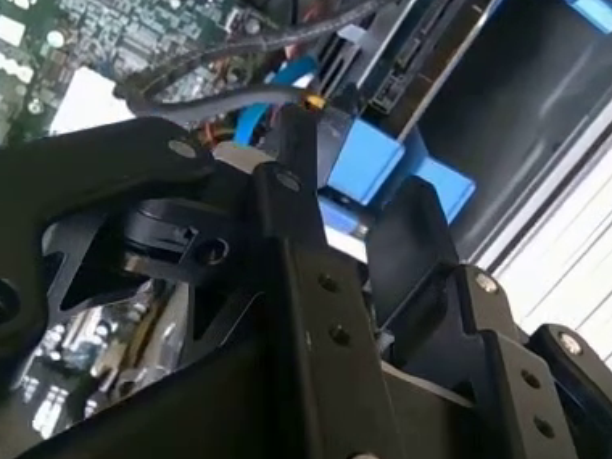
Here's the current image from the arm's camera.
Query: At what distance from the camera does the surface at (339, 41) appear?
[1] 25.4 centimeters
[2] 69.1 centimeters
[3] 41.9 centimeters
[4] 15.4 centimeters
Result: [1]
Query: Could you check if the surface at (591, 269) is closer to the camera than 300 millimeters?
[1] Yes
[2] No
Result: [2]
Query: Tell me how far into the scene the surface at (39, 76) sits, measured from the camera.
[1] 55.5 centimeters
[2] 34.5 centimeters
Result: [2]
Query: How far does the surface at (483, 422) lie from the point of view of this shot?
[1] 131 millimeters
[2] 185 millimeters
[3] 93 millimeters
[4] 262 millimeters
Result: [3]
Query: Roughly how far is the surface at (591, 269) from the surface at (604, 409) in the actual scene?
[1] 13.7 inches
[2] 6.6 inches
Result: [1]
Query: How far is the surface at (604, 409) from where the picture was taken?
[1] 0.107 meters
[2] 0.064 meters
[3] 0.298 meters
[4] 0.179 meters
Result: [1]
